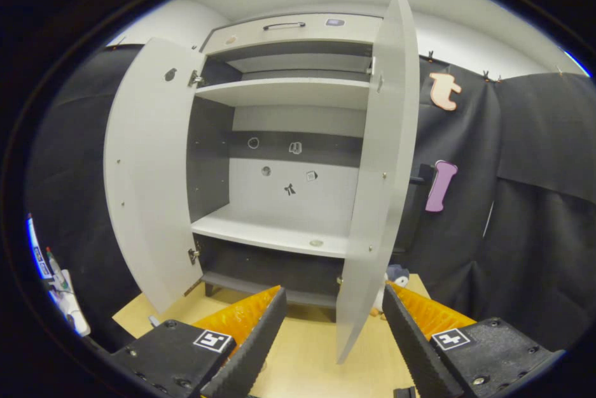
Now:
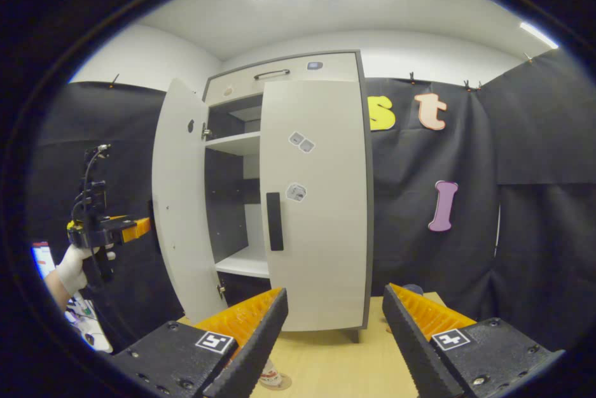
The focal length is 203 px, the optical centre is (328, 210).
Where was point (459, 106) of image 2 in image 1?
[474, 92]
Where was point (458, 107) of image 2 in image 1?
[472, 94]
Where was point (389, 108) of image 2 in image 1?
hidden
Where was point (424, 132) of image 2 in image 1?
[433, 110]
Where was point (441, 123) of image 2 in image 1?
[452, 105]
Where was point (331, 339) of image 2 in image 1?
[308, 313]
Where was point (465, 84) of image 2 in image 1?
[485, 74]
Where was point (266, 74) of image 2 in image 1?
[278, 25]
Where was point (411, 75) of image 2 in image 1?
[430, 53]
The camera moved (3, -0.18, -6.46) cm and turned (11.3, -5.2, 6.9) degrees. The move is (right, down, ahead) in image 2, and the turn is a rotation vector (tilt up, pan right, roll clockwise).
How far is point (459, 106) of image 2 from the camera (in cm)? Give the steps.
Same point in image 1: (474, 92)
Lens distortion: too large to triangulate
Depth ≈ 86.2 cm
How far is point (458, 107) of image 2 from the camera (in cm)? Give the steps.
Same point in image 1: (472, 94)
Lens distortion: too large to triangulate
Depth ≈ 86.6 cm
